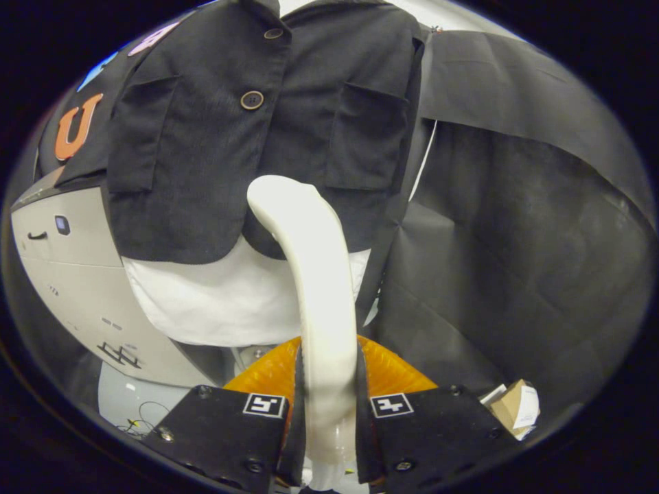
Question: Relative to the camera, is point column 272, row 166 nearer than the black button-front jacket at pixel column 211, row 138? (yes/no)
Answer: no

Question: Could you figure out which of point column 351, row 108 and point column 425, row 151 is farther away?
Answer: point column 425, row 151

Question: Point column 402, row 289 is it farther from camera than point column 443, row 140? (yes/no)
Answer: yes

Question: distance from camera to point column 244, row 378, in centimeters?
Answer: 8.0 centimetres

